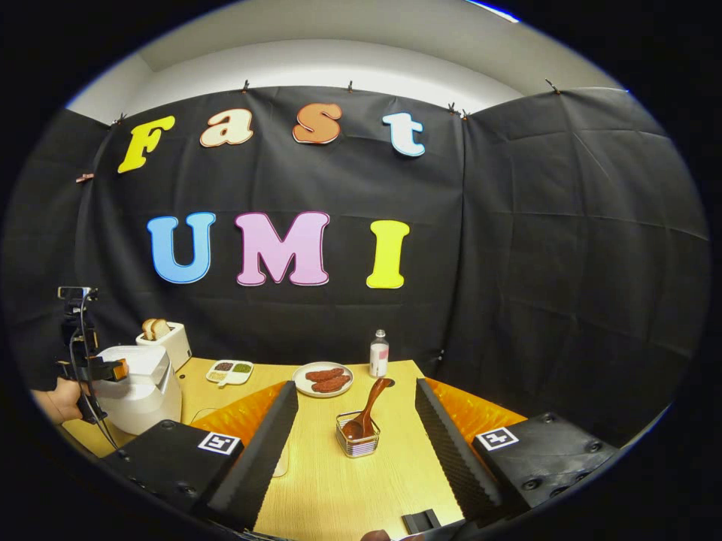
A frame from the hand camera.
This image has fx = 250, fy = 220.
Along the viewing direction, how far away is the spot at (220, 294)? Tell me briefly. Estimated at 81.7cm.
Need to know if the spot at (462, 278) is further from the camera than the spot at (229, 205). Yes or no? yes
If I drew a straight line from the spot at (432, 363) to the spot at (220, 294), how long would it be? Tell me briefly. ~99.7cm
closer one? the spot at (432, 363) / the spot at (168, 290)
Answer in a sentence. It's the spot at (168, 290).
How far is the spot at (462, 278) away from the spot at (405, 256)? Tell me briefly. Around 29.2cm.
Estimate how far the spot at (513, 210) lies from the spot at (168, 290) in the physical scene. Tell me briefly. approx 143.6cm
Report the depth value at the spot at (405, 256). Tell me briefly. About 95.0cm.
